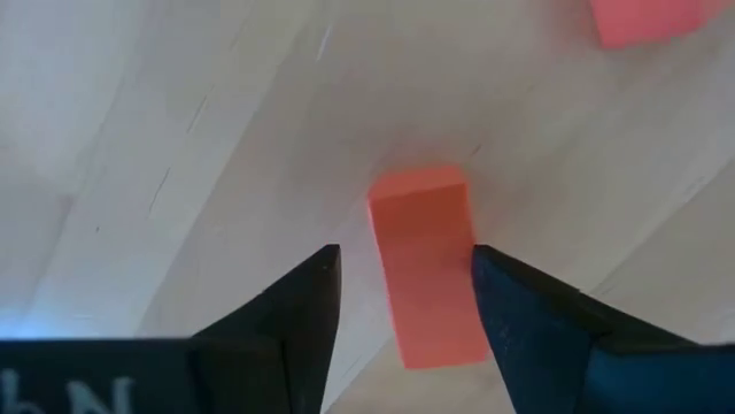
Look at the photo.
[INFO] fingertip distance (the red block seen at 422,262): 1 centimetre.
